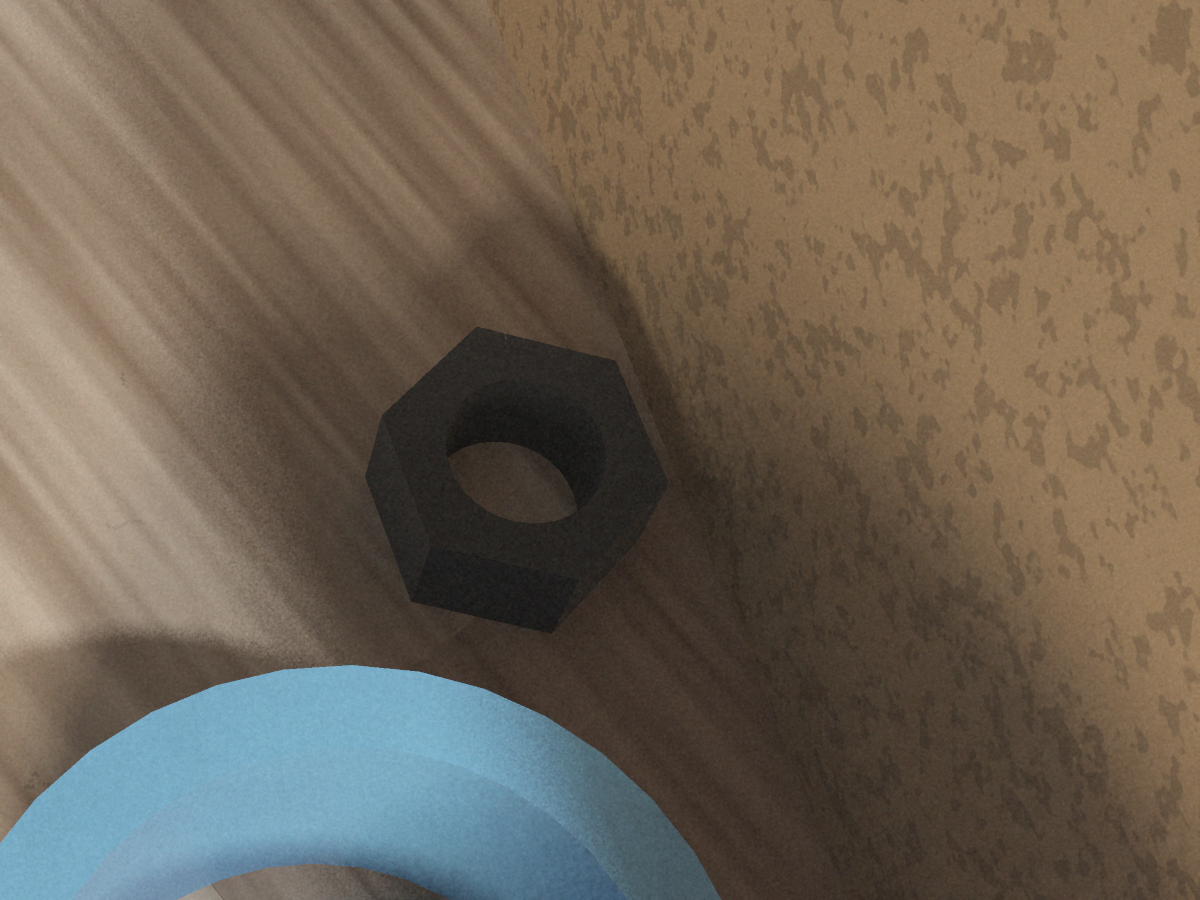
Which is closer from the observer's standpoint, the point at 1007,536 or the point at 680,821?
the point at 1007,536

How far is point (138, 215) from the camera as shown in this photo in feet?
1.132

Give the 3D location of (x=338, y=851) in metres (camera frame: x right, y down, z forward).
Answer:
(-0.037, 0.056, 0.296)

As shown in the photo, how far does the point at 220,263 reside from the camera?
1.129 ft

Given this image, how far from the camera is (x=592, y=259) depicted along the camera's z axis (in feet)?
1.180

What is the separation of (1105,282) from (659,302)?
12.2 cm

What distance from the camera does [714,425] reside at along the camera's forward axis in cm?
32.6

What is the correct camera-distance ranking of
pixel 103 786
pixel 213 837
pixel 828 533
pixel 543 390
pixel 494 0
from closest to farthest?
pixel 103 786, pixel 213 837, pixel 828 533, pixel 543 390, pixel 494 0

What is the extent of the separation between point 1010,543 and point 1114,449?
0.089 feet

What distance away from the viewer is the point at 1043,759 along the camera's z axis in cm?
25.5

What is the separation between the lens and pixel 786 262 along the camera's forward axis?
0.292 metres

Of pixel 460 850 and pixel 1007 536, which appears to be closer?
pixel 1007 536

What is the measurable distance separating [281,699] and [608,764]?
0.042 meters

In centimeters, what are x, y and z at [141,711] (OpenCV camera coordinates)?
(-6.6, 3.8, 30.6)

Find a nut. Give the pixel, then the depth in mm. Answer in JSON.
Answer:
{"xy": [540, 418], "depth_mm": 332}

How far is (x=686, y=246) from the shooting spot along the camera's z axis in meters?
0.322

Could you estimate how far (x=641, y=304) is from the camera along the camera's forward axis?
0.343m

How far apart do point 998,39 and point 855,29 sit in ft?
0.105
